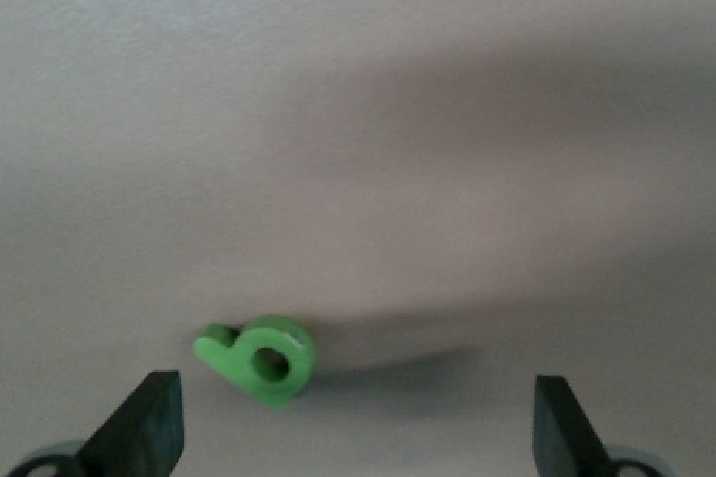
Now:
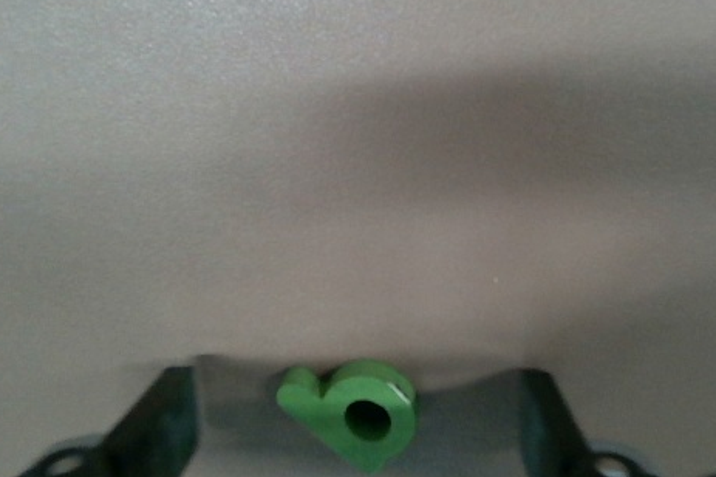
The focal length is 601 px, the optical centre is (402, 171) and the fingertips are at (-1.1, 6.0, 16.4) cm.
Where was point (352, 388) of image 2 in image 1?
[255, 339]
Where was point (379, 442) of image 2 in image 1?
[280, 382]
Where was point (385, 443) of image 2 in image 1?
[286, 383]
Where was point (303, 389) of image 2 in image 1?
[214, 340]
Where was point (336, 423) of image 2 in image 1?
[242, 367]
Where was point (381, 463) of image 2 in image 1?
[286, 400]
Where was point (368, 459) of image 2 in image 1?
[273, 396]
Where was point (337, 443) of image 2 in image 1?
[245, 384]
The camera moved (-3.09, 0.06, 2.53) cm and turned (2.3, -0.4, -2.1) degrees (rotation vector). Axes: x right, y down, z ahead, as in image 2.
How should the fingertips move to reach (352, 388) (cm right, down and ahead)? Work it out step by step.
Same point in image 1: (255, 339)
Lens distortion: small
Without the rotation = (255, 339) rotated by (-2.3, 0.4, 2.1) degrees = (251, 359)
Disparity in x = 251 - 352 = -101 px
Pixels from centre = 251 - 402 = -151 px
Depth = (focal length * move right - pixels from centre * move ahead) / disparity = (601 * (-3.09) - (-151) * 2.53) / (-101) = (-1857.09 - (-382.03)) / (-101) = -1475.06 / (-101) = 14.6 cm
Right of the camera = (x - centre x) * depth / focal length = (352 - 402) * 14.6 / 601 = -1.2 cm
Down from the camera = (y - centre y) * depth / focal length = (388 - 171) * 14.6 / 601 = 5.3 cm
Offset = (right, down, depth) - fingertips = (-1.2, 5.3, 14.6) - (-1.1, 6.0, 16.4) = (-0.1, -0.7, -1.8) cm
Is that point where the fingertips would close? yes
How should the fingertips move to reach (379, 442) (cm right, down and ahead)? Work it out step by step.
Same point in image 1: (280, 382)
Lens distortion: small
Without the rotation = (280, 382) rotated by (-2.3, 0.4, 2.1) degrees = (274, 405)
Disparity in x = 274 - 379 = -105 px
Pixels from centre = 274 - 402 = -128 px
Depth = (focal length * move right - pixels from centre * move ahead) / disparity = (601 * (-3.09) - (-128) * 2.53) / (-105) = (-1857.09 - (-323.84)) / (-105) = -1533.25 / (-105) = 14.6 cm
Right of the camera = (x - centre x) * depth / focal length = (379 - 402) * 14.6 / 601 = -0.6 cm
Down from the camera = (y - centre y) * depth / focal length = (442 - 171) * 14.6 / 601 = 6.6 cm
Offset = (right, down, depth) - fingertips = (-0.6, 6.6, 14.6) - (-1.1, 6.0, 16.4) = (0.5, 0.6, -1.8) cm
Is that point where the fingertips would close? yes
